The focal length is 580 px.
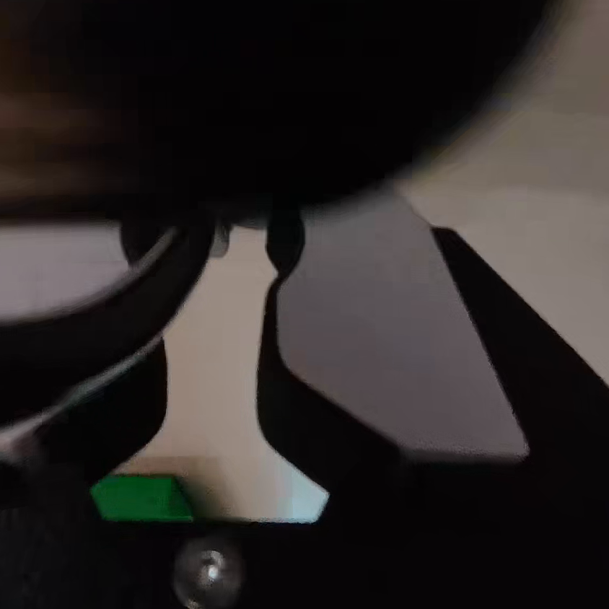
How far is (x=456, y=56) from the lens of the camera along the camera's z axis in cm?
3.3

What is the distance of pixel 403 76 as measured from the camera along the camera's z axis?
0.034 m

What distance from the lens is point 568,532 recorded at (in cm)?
6.7

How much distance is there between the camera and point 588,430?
2.95 inches

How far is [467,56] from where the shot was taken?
0.033 metres

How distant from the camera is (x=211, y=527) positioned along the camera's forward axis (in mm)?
58

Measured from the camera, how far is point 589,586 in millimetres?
63

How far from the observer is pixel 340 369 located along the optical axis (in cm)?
7.6
